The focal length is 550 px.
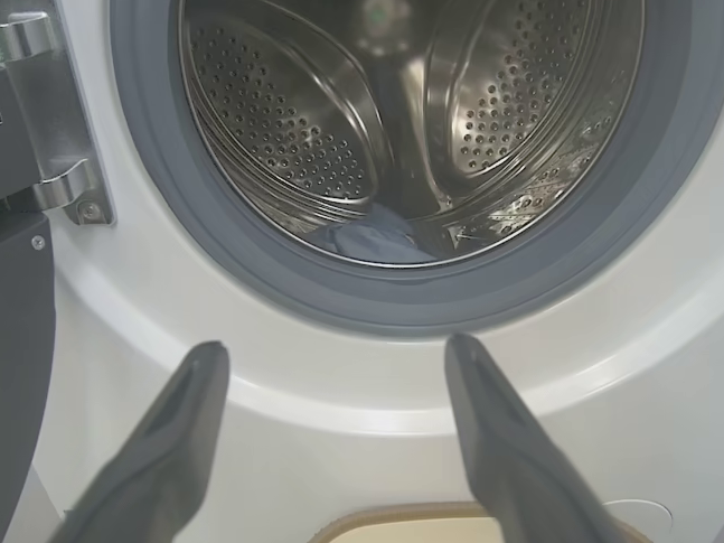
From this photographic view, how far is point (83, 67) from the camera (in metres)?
0.29

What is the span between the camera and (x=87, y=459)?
1.338 feet

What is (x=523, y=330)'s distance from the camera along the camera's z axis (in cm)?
38.6

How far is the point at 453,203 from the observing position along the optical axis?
27.79 inches

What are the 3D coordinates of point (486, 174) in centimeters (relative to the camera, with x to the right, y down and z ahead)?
(15.5, -12.0, 69.2)

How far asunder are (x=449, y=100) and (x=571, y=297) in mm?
352

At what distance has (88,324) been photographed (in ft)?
1.14

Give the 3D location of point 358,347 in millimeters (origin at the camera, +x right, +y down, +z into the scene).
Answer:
(-2, 55, 388)

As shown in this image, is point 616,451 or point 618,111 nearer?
point 618,111

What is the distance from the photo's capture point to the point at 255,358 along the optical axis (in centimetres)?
38.8

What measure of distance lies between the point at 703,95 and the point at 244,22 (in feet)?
1.52

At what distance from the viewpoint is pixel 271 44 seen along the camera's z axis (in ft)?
2.00

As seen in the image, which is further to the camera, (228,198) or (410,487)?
(410,487)

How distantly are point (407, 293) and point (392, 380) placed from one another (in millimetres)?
68

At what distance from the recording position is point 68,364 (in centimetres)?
36.2

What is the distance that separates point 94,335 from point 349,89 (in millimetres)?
412

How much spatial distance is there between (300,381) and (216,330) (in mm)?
72

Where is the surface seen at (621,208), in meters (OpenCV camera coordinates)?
(0.160, -0.038, 0.341)

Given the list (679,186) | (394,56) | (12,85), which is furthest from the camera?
(394,56)

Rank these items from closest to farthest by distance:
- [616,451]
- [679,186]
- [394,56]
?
[679,186] < [616,451] < [394,56]

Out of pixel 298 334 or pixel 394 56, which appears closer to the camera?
pixel 298 334

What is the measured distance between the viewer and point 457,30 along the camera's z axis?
61.4 centimetres

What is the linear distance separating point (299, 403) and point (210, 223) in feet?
0.49
